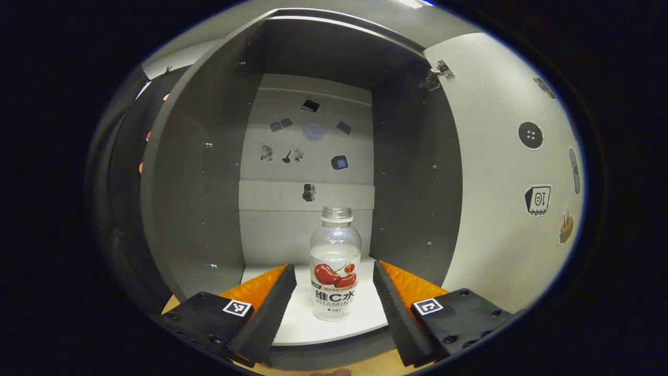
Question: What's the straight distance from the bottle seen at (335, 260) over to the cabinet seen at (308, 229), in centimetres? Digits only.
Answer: 22.7

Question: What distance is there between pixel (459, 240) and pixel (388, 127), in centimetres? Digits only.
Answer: 35.1

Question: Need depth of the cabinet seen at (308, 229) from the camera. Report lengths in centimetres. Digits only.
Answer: 38.9

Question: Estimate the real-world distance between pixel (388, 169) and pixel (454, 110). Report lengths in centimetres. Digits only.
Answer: 23.4

